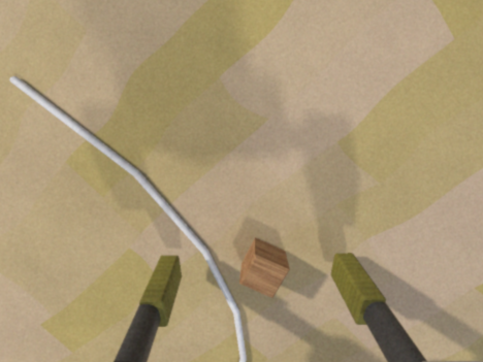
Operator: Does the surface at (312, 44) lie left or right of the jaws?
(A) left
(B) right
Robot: B
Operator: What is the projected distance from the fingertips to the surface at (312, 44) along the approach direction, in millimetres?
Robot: 26mm
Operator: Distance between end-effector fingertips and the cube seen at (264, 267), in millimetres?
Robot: 10mm
